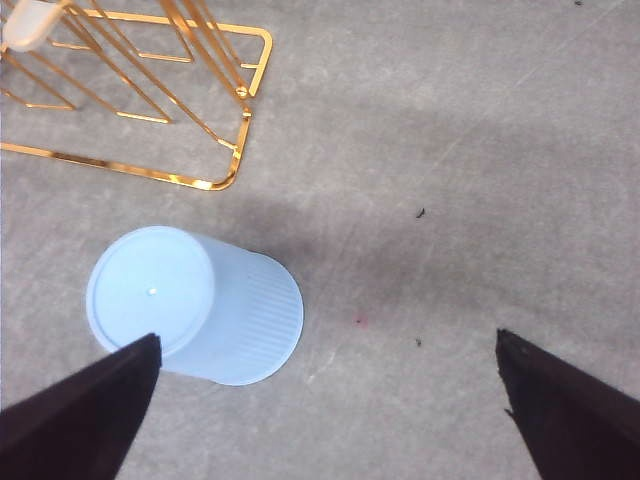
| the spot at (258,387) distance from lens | 10.8 in |
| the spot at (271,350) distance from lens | 9.9 in |
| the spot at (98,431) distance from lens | 3.2 in |
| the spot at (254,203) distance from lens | 12.1 in |
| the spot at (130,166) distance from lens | 12.9 in |
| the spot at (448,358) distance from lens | 10.3 in |
